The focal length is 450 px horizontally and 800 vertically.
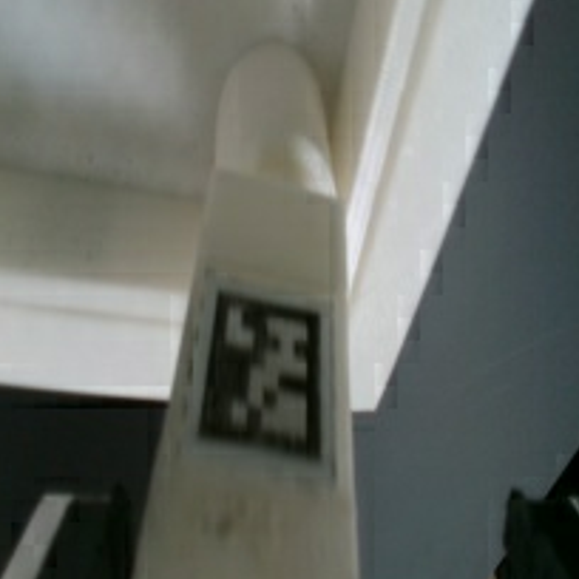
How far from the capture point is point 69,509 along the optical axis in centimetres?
7.6

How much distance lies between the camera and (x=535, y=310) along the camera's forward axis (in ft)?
0.63

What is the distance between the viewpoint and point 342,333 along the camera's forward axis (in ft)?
0.28

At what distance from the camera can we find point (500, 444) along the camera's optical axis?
0.23 meters

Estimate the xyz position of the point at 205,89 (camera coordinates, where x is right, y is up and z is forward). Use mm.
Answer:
(-24, 33, 130)

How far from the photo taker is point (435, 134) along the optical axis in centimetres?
11.3

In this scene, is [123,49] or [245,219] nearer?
[245,219]

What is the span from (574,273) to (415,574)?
15.4cm

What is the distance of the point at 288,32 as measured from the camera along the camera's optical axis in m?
0.13

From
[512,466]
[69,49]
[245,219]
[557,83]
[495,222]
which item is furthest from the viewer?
[512,466]

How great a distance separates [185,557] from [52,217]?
0.09 metres

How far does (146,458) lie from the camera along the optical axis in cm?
20.8

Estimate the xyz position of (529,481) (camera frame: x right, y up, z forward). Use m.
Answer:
(0.135, -0.061, 0.254)

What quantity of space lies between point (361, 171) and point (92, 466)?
0.15m

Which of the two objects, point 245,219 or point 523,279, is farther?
point 523,279

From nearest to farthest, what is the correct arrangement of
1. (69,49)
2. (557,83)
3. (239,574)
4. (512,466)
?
1. (239,574)
2. (69,49)
3. (557,83)
4. (512,466)

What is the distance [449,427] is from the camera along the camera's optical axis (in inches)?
8.79

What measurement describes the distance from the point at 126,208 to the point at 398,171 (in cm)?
8.1

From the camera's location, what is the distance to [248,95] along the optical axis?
118mm

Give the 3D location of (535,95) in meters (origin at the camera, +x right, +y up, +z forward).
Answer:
(0.080, 0.036, 0.147)

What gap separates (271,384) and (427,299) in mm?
121

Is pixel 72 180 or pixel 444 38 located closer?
pixel 444 38

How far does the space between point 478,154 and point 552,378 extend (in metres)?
0.10
